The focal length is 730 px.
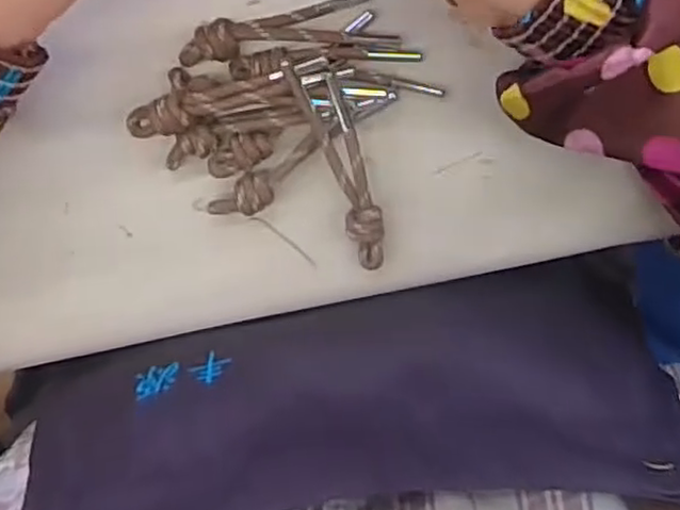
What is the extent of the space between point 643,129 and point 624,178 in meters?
0.056

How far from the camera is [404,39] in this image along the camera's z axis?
313 mm

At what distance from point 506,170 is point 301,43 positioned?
4.19 inches

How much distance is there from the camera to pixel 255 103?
298 millimetres

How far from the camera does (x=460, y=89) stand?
1.033 ft

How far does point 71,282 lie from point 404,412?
157 mm

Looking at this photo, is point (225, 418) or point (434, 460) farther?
point (225, 418)

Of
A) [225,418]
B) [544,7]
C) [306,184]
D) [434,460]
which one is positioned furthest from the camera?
[306,184]

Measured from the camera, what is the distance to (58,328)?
0.337 metres

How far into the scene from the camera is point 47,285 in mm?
333

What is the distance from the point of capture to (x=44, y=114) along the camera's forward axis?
0.316m

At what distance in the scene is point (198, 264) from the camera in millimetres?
330

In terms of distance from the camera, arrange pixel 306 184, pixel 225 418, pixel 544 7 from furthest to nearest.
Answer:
1. pixel 306 184
2. pixel 225 418
3. pixel 544 7

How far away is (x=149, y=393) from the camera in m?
0.303

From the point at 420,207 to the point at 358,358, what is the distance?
72 millimetres

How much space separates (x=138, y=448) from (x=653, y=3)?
24.1cm

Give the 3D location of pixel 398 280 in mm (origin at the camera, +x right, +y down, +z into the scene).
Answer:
(26, 11, 328)

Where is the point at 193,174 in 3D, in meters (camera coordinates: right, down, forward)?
(-0.063, -0.036, 0.322)

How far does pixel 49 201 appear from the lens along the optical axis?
0.324 metres

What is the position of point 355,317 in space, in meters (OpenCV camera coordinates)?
(0.007, 0.027, 0.330)

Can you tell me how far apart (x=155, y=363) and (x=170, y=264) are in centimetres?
4.3

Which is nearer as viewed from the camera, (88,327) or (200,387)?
(200,387)

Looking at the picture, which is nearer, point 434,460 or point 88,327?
point 434,460
